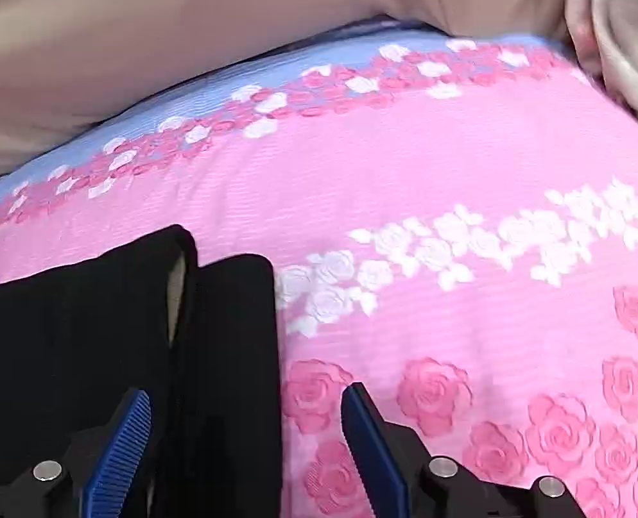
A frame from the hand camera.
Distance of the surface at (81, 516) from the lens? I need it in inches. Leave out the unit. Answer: 2.1
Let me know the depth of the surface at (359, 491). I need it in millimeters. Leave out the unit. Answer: 139
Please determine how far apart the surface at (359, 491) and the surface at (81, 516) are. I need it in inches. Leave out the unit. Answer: 4.5
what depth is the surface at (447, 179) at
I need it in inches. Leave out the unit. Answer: 10.3
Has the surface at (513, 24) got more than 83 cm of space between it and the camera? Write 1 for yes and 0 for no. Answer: 0
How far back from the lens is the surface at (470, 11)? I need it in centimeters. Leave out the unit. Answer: 39.3
